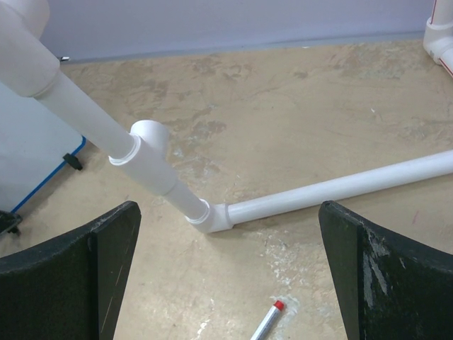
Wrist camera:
**By how much, and which way, is the marker at column 278, row 306 off to the side of the gripper? Measure in cm.**
right: 5.0 centimeters

**In the direction the gripper is pointing, how far off is the marker at column 278, row 306? Measure in cm.**
3.9 centimeters

